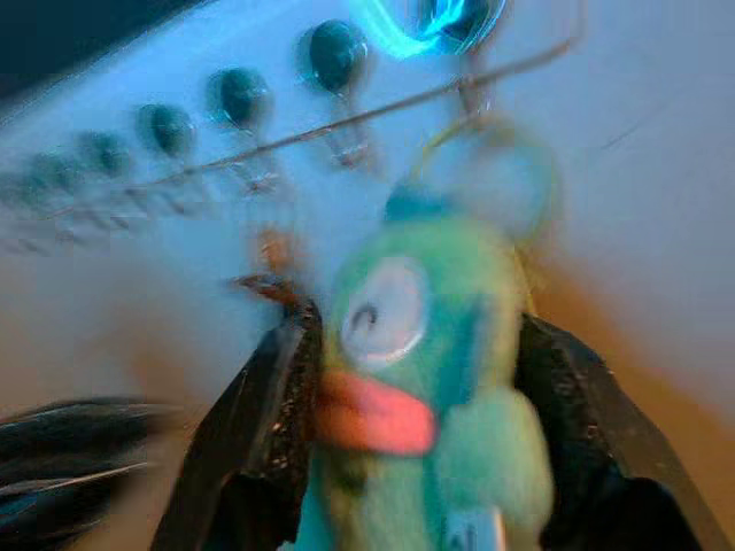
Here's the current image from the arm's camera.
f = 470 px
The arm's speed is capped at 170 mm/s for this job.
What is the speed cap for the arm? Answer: 170 mm/s
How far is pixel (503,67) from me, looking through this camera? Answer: 12.2 centimetres
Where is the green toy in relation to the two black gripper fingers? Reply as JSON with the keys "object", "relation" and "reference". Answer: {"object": "green toy", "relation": "between", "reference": "black gripper fingers"}
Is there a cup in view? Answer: No, there isn't one.
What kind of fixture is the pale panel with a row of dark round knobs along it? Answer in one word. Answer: Rack
